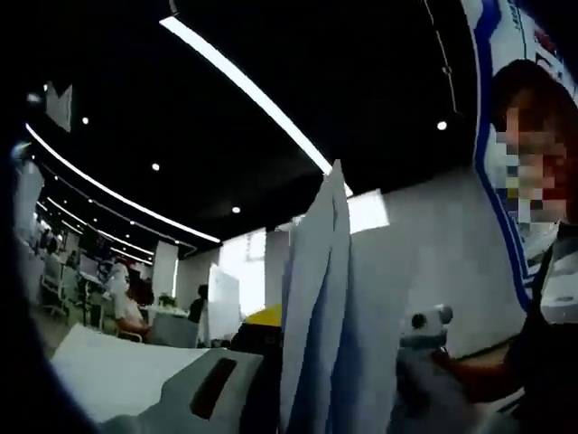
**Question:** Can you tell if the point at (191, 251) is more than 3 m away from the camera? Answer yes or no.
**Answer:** yes

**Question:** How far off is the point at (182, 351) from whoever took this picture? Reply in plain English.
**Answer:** 0.64 m, roughly.

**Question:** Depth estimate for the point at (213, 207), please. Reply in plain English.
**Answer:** Around 3.51 m.

